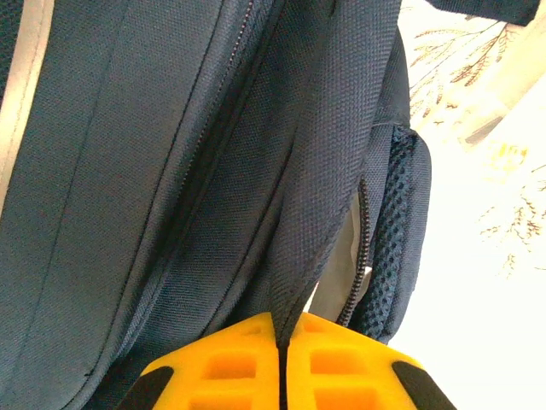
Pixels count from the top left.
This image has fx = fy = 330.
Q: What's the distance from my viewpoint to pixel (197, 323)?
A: 0.098m.
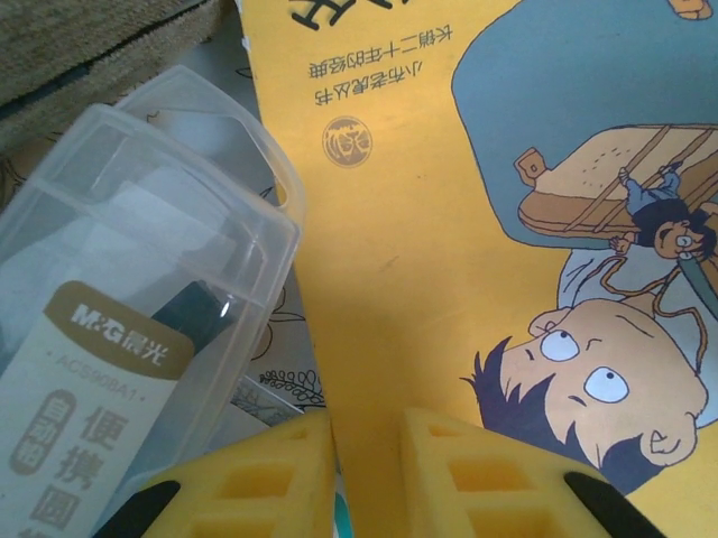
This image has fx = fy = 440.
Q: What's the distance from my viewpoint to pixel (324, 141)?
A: 0.101m.
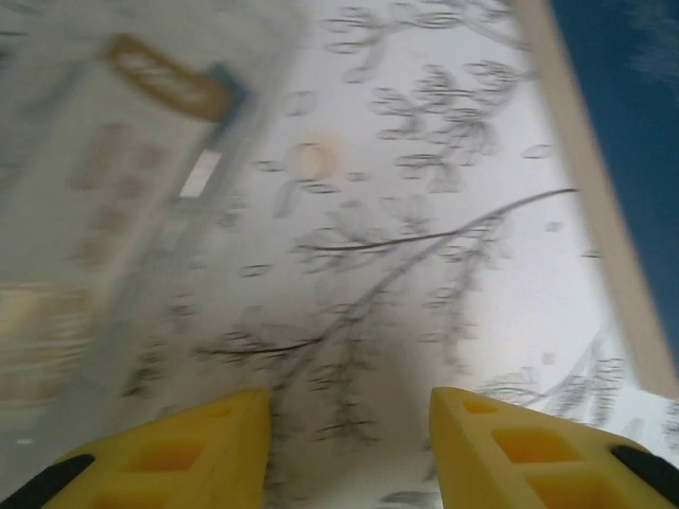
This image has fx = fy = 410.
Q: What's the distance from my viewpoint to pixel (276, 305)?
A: 0.095m.
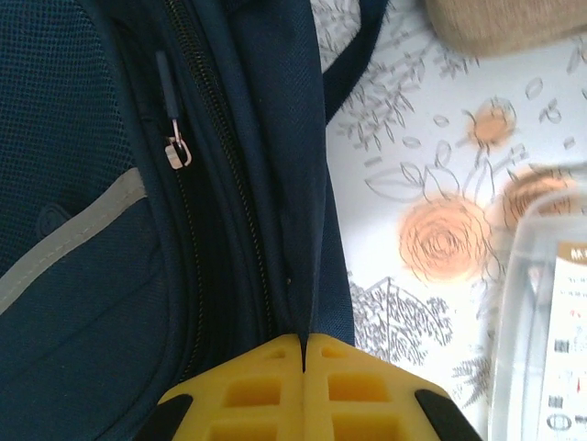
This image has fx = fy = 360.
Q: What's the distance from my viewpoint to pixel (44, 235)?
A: 0.149m.
